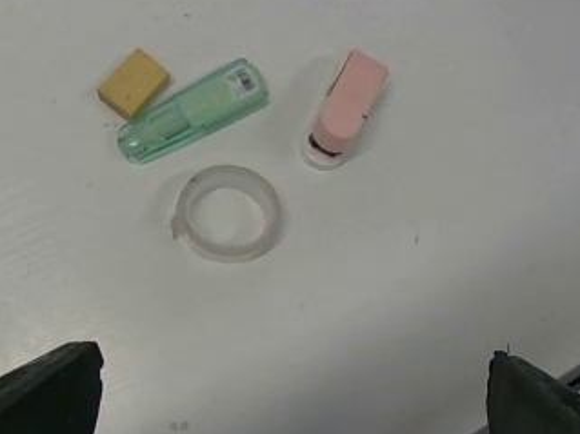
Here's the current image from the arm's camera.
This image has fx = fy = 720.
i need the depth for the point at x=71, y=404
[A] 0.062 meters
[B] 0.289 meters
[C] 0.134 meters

C

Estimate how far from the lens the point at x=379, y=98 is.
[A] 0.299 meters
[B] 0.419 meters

B

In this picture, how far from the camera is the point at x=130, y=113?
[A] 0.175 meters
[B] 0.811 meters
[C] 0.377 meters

C

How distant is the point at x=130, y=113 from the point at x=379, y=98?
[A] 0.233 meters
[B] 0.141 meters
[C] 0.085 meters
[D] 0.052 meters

B

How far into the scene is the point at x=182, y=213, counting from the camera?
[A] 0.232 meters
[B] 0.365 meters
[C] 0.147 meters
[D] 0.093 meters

B

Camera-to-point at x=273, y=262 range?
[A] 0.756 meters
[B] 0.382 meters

B

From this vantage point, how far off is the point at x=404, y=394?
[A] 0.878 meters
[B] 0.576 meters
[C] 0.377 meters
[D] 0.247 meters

C

